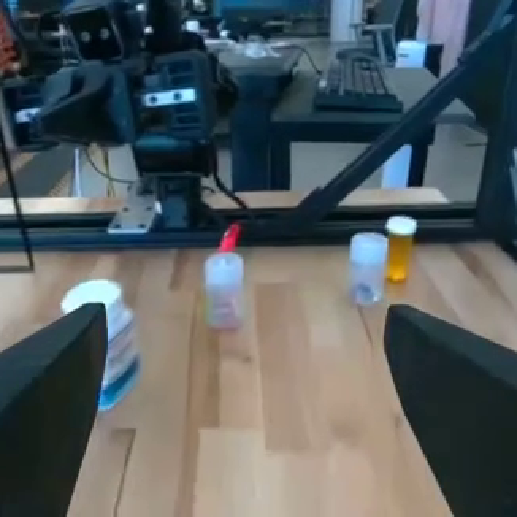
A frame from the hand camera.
### which way do i move the gripper sideways to line up with the small white bottle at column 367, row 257?
right

### Is my hand over to the left of the white cap at column 403, row 224? Yes or no?
yes

